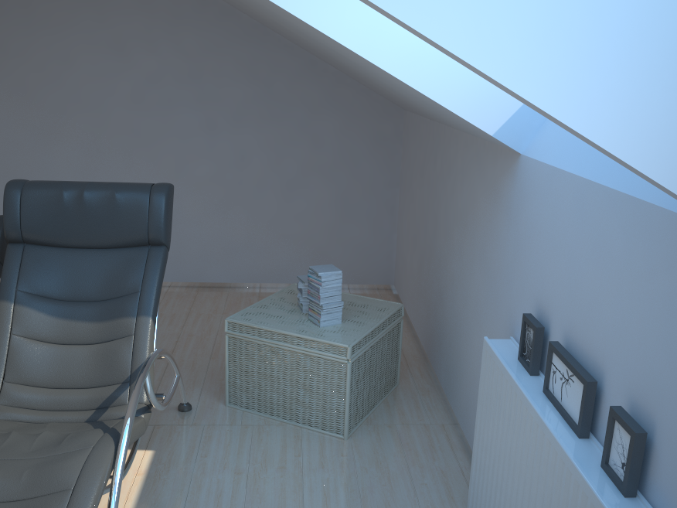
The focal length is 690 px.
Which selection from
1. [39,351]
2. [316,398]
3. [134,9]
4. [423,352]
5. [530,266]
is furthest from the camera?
[134,9]

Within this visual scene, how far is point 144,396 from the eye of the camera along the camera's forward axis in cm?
288

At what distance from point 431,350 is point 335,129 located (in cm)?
208

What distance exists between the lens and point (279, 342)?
349 centimetres

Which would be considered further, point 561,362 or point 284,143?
point 284,143

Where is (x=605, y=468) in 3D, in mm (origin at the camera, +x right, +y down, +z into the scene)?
(709, 570, 1805)

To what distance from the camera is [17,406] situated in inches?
112

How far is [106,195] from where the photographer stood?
314cm

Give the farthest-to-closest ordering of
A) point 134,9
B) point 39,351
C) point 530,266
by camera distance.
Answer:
point 134,9 > point 39,351 > point 530,266

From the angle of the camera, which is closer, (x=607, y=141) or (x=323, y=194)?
(x=607, y=141)

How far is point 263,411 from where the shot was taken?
3645 millimetres

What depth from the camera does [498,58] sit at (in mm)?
1223

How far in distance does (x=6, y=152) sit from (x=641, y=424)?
5081mm

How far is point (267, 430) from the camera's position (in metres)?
3.51

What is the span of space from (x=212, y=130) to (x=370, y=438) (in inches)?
117

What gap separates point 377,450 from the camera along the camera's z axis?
11.0 feet

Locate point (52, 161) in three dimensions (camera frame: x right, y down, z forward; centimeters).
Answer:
(-224, -72, 539)

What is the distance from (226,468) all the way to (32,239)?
4.50 feet

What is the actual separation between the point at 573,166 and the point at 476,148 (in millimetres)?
1147

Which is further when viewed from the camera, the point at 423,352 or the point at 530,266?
the point at 423,352

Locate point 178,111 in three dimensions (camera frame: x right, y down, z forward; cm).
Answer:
(-125, -111, 536)

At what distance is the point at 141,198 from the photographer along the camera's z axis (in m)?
3.14

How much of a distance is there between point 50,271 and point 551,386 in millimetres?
2201
